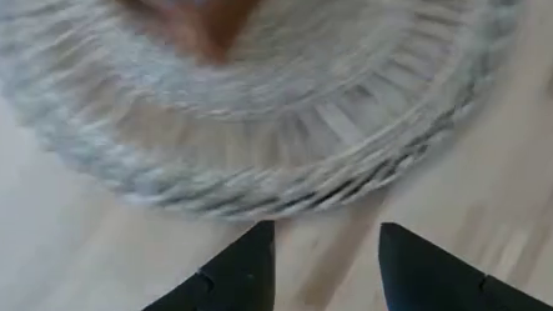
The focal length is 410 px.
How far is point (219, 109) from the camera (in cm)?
27.3
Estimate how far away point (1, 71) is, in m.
0.288
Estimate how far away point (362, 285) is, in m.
0.253
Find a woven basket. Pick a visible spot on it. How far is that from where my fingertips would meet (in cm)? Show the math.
Where the fingertips would meet: pixel (335, 244), depth: about 11.0 cm
Woven basket: pixel (265, 138), depth: about 26.8 cm
Forward = object depth - fingertip depth = 26.8 - 11.0 = 15.8 cm
Right of the fingertips: about -3.2 cm
Down from the fingertips: about -4.3 cm
Distance = sqrt(forward^2 + right^2 + down^2) = sqrt(15.8^2 + (-3.2)^2 + (-4.3)^2) = 16.7 cm
